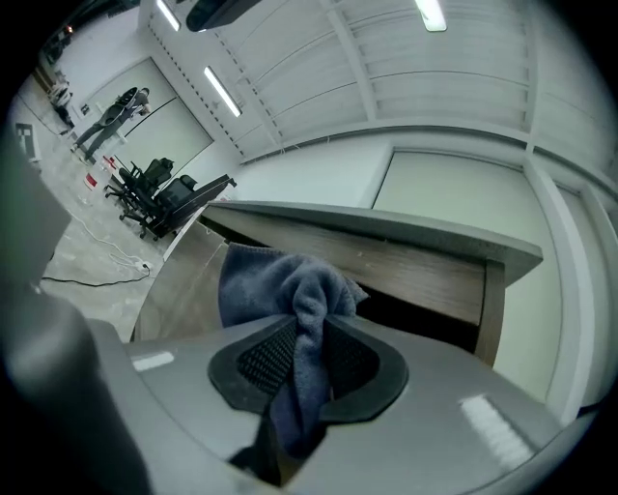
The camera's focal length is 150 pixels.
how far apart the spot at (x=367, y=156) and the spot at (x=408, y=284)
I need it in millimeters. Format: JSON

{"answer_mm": 1522}

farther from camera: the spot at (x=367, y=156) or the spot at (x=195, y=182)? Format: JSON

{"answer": "spot at (x=195, y=182)"}

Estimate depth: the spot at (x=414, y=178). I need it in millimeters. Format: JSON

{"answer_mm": 1048}

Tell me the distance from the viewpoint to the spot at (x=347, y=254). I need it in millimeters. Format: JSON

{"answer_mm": 132}

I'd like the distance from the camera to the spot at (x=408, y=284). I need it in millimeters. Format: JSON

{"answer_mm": 94}

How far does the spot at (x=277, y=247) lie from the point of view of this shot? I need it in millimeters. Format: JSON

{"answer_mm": 179}

